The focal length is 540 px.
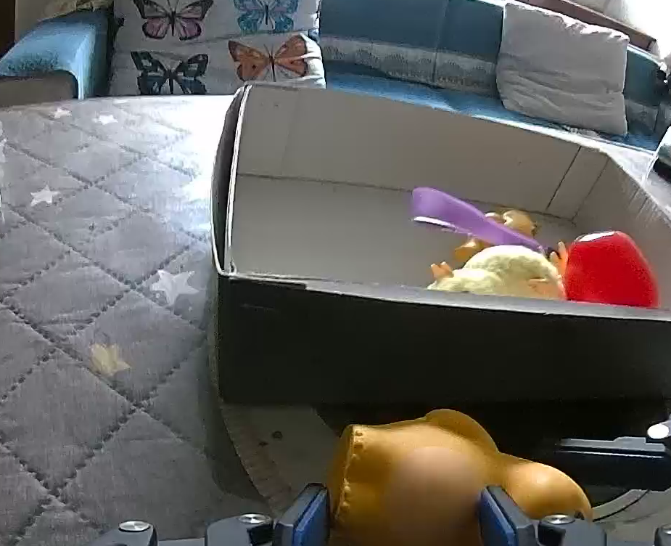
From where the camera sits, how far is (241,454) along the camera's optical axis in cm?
20.5

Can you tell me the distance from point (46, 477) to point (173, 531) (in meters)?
0.058

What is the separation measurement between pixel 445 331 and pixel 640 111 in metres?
2.442

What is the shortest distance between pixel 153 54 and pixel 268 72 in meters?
0.329

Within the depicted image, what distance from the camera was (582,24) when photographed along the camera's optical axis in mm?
1841

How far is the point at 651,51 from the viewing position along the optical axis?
7.644 feet

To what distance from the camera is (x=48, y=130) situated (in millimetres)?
410

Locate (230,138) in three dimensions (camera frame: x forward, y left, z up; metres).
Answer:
(0.261, 0.053, 0.068)

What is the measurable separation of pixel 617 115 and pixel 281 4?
138.9 centimetres

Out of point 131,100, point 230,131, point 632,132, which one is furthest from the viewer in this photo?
point 632,132

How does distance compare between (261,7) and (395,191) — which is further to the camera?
(261,7)

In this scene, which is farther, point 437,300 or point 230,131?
point 230,131

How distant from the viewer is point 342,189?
369 millimetres

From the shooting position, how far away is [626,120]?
208.3cm

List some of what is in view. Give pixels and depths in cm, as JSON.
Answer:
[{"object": "rectangular cardboard box", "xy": [460, 343], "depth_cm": 20.9}]

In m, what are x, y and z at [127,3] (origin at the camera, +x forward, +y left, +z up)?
(1.309, 0.599, 0.775)

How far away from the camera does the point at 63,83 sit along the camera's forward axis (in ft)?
3.204

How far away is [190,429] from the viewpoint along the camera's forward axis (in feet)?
0.691
